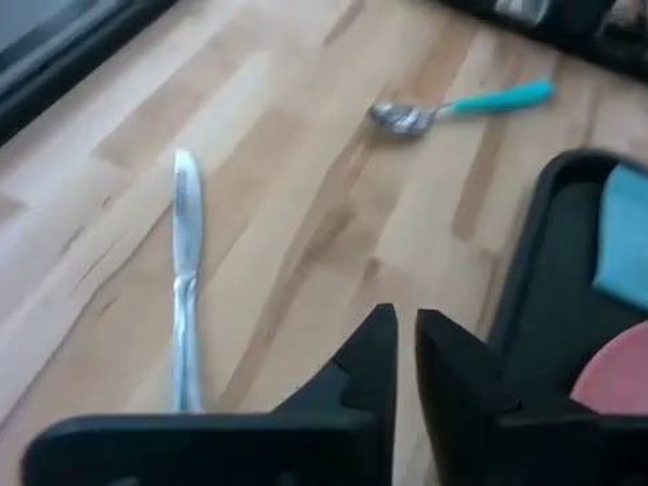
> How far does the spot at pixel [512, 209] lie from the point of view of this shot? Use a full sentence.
The depth of the spot at pixel [512, 209] is 33.8 centimeters.
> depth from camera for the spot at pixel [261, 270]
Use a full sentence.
Looking through the camera, the spot at pixel [261, 270] is about 29.8 centimeters away.
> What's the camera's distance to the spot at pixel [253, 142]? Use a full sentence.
The spot at pixel [253, 142] is at a depth of 35.3 centimeters.
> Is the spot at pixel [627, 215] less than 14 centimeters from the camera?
No
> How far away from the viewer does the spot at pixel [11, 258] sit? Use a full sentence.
The distance between the lens and the spot at pixel [11, 258] is 29.2 centimeters.
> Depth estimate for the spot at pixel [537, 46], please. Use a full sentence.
The distance between the lens and the spot at pixel [537, 46] is 44.8 centimeters.
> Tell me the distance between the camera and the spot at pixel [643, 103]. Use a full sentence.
The distance between the camera and the spot at pixel [643, 103] comes out to 41.6 centimeters.
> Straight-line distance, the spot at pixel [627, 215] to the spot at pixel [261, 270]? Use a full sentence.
The vector from the spot at pixel [627, 215] to the spot at pixel [261, 270] has a length of 28.9 centimeters.
